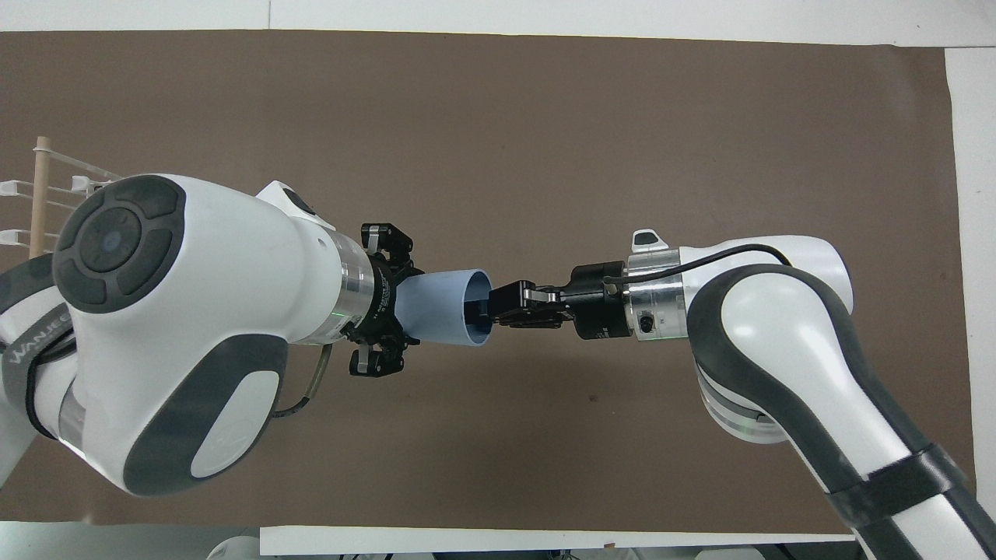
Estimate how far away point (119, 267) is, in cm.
23.7
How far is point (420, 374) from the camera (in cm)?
83.9
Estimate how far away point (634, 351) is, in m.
0.843
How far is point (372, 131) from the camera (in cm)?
87.7
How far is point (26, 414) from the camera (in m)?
0.295
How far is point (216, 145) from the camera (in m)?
0.870
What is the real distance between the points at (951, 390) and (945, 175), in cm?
35.1
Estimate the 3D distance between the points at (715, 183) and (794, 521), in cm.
54.3
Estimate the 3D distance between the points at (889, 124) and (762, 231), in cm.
28.8
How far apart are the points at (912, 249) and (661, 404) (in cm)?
47.8
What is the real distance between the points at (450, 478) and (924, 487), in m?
0.644
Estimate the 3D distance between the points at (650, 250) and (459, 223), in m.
0.417
